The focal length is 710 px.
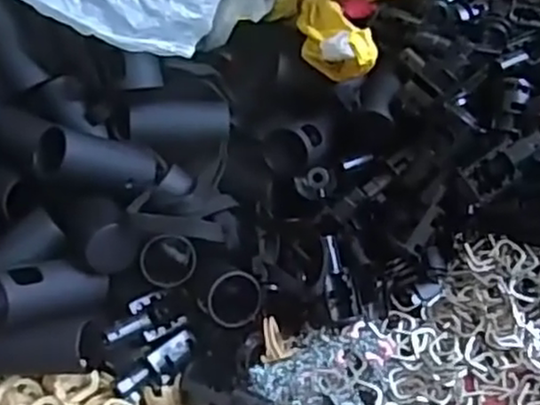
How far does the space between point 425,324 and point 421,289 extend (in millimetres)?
22

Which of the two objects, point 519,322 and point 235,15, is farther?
point 235,15

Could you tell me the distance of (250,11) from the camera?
0.45m

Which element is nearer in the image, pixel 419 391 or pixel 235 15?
pixel 419 391

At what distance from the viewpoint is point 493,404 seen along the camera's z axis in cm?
39.8

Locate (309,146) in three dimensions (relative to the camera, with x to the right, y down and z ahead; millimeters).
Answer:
(24, -33, 417)

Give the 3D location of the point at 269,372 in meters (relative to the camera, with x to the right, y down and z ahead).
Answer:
(0.000, 0.100, 0.418)

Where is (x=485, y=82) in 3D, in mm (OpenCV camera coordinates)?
(134, -75, 431)

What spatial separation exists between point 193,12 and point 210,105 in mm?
65

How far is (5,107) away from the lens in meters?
0.44

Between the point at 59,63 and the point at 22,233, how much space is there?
10.6cm

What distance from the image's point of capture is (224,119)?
1.485 ft

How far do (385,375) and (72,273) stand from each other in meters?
0.19

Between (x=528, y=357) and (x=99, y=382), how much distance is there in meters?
0.25

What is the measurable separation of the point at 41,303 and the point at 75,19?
0.15 metres

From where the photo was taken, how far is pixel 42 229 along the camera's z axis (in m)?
0.41

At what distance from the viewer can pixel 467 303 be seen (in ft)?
1.35

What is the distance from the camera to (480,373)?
405 mm

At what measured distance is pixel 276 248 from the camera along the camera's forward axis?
1.367 feet

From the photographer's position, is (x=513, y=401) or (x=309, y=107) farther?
(x=309, y=107)

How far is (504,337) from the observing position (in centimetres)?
40.6
